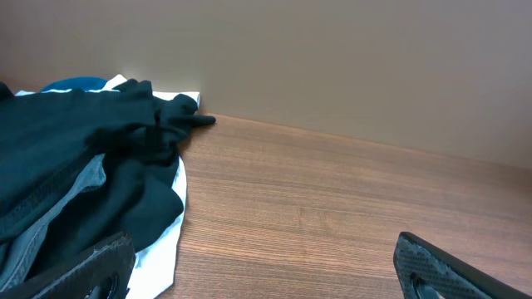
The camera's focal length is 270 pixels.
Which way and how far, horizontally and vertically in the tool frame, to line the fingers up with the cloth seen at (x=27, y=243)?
Left by 0.187 meters, down by 0.086 meters
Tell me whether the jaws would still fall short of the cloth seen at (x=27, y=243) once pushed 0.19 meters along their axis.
No
